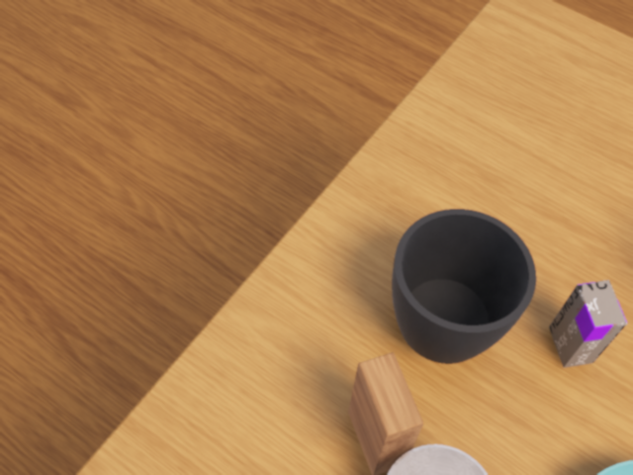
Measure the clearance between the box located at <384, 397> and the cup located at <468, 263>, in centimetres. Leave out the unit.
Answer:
4
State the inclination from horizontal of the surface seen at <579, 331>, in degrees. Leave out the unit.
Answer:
90
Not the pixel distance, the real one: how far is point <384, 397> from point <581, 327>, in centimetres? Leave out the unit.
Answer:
16
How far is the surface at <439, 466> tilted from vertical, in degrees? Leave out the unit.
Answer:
15
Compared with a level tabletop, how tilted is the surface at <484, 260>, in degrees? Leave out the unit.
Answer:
81
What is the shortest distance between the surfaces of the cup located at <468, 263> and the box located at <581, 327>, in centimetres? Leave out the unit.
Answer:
3
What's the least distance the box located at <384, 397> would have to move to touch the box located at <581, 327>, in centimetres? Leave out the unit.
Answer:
14
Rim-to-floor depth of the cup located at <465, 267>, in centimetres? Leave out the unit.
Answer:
7
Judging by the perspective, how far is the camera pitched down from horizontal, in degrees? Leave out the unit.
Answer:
58
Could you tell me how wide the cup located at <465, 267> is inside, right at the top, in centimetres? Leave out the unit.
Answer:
8
